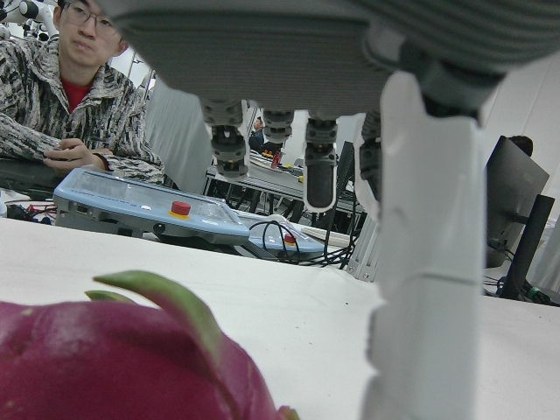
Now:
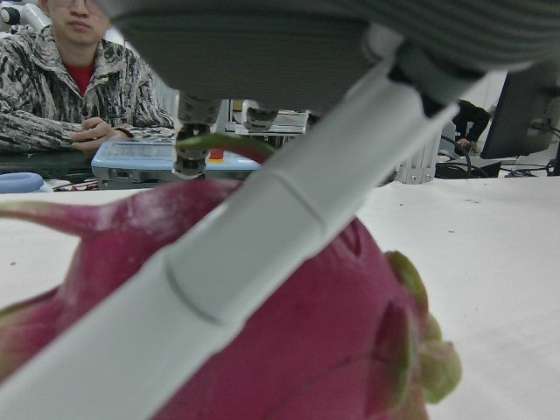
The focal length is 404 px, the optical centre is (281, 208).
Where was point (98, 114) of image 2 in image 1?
[81, 132]
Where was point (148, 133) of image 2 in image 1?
[125, 164]
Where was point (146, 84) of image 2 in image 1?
[137, 116]
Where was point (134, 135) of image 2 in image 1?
[110, 163]
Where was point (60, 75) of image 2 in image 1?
[54, 88]
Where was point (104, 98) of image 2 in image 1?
[92, 119]
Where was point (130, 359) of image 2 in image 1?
out of view
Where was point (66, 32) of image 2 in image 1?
[68, 50]
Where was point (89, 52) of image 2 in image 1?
[88, 73]
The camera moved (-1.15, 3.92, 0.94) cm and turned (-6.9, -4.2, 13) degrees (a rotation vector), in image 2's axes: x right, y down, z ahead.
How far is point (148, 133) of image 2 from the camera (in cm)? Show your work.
In image 1: (125, 164)
Lens distortion: small
Without the rotation = (125, 164) rotated by (6.9, 4.2, -13) degrees = (145, 149)
Disparity in y = 149 - 133 = 16 px
Pixels from centre = 149 - 208 = -59 px
Depth = (focal length * move down - pixels from centre * move ahead) / disparity = (404 * 3.92 - (-59) * 0.94) / 16 = (1583.68 - (-55.46)) / 16 = 1639.14 / 16 = 102.4 cm
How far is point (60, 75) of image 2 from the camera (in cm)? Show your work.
In image 1: (54, 88)
Lens distortion: small
Without the rotation = (54, 88) rotated by (6.9, 4.2, -13) degrees = (58, 91)
Disparity in y = 91 - 75 = 16 px
Pixels from centre = 91 - 208 = -117 px
Depth = (focal length * move down - pixels from centre * move ahead) / disparity = (404 * 3.92 - (-117) * 0.94) / 16 = (1583.68 - (-109.98)) / 16 = 1693.66 / 16 = 105.9 cm
